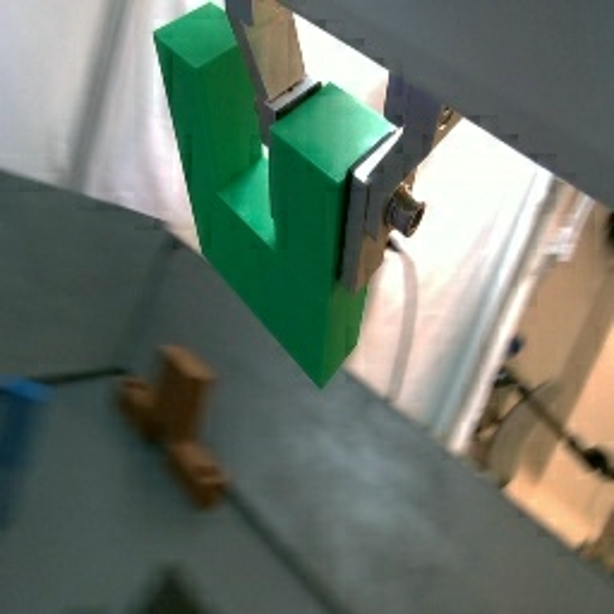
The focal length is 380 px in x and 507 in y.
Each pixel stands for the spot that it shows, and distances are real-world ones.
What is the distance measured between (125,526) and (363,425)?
29.8cm

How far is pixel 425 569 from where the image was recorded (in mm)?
422

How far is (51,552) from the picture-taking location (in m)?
0.319

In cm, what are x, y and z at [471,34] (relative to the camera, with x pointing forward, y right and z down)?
(6.5, 3.0, -3.6)

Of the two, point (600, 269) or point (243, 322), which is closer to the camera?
point (243, 322)

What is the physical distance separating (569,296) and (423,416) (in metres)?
2.242

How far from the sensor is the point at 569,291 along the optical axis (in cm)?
228.4

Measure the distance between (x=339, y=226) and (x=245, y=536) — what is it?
15.32 inches

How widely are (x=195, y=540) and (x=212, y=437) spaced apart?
128mm

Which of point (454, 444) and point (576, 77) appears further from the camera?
point (454, 444)

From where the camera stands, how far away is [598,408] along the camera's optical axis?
2028 millimetres

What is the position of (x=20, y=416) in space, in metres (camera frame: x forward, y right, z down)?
(0.291, -0.219, 0.063)

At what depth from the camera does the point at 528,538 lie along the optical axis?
0.433 metres

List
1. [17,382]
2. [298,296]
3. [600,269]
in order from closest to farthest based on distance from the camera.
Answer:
1. [298,296]
2. [17,382]
3. [600,269]

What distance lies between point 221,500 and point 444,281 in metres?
0.402

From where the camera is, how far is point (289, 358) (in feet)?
1.868

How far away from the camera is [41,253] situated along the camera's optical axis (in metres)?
0.494

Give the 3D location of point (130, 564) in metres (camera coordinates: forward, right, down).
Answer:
(0.343, -0.156, 0.177)

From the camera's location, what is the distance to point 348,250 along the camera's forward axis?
129 mm

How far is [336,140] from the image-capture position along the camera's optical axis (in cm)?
12.1

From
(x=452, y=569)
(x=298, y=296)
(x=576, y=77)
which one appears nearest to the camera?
(x=576, y=77)

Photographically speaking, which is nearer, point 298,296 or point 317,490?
point 298,296

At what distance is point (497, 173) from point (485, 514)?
1.176 ft
